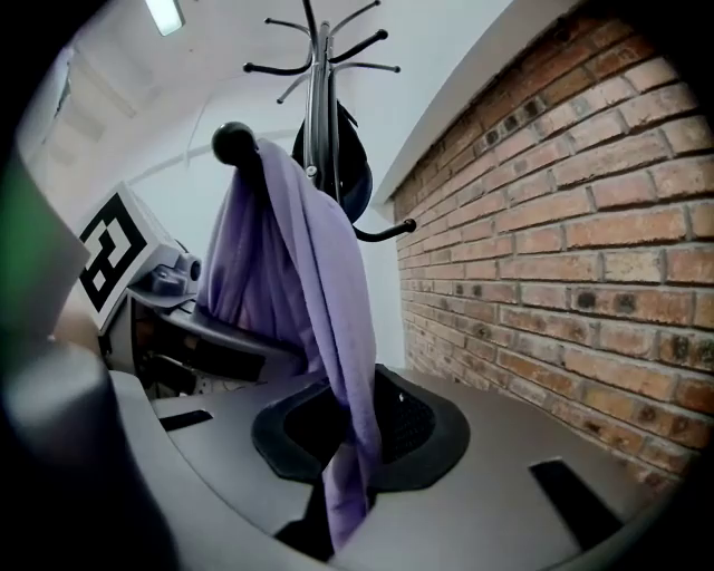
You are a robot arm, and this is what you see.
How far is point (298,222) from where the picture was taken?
Measured from the camera, point (298,222) is 3.2 in away.
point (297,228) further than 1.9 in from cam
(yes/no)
Yes
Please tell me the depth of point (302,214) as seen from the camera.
Seen from the camera, point (302,214) lies at a depth of 3.2 in.
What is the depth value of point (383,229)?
The picture puts point (383,229) at a depth of 39.4 in.
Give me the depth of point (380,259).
The camera sees point (380,259) at a depth of 39.3 in.
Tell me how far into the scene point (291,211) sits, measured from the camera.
Along the camera's viewing axis, point (291,211) is 3.2 in out.
